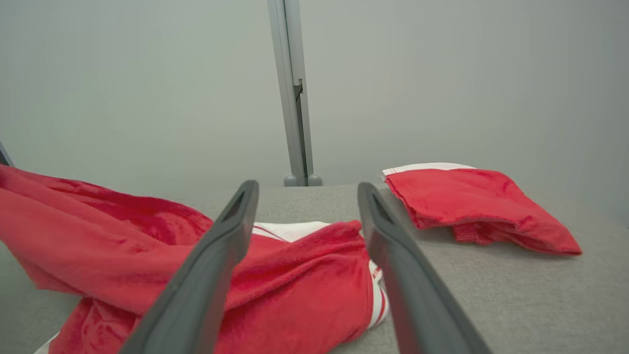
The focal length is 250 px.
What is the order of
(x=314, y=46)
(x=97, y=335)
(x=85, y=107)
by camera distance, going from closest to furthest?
(x=97, y=335)
(x=314, y=46)
(x=85, y=107)

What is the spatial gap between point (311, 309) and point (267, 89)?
541 millimetres

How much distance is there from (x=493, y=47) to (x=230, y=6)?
0.573 meters

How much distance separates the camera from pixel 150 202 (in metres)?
0.289

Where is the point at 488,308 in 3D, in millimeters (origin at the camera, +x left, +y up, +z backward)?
(-136, -104, -194)

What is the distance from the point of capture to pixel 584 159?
2.014 feet

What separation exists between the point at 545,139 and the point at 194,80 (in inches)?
34.49

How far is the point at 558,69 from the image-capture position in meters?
0.532

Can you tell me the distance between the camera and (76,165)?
760 millimetres

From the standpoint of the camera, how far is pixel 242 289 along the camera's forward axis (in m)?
0.181

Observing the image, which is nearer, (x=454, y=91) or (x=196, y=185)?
(x=454, y=91)

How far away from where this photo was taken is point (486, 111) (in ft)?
1.923

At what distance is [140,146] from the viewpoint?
709 mm

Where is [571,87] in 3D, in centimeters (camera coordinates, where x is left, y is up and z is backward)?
(-57.8, 20.0, -54.4)

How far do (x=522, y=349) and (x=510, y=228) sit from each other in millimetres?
100

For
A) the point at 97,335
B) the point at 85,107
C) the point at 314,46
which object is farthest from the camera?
the point at 85,107

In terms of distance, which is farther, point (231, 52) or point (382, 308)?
point (231, 52)

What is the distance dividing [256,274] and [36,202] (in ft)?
0.625

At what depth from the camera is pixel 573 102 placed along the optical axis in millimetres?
558

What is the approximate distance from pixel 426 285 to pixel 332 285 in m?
0.141

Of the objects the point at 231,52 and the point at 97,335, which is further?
the point at 231,52

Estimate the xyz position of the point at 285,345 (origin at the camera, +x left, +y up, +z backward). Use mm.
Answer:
(19, -109, -161)

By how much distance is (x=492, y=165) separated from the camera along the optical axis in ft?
2.107
